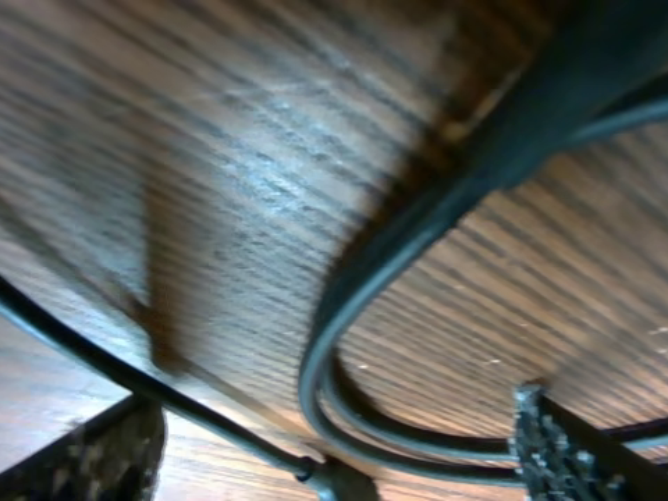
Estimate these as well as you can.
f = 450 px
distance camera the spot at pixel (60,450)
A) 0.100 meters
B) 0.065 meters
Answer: B
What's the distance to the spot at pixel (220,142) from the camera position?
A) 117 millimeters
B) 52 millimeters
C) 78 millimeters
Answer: B
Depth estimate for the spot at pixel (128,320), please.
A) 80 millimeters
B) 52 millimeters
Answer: A
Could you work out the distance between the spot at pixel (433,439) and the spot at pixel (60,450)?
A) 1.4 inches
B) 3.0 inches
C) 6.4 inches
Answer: B
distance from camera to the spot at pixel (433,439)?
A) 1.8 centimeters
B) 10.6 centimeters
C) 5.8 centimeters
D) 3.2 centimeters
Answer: B
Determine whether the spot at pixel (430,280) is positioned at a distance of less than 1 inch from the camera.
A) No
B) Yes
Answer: A
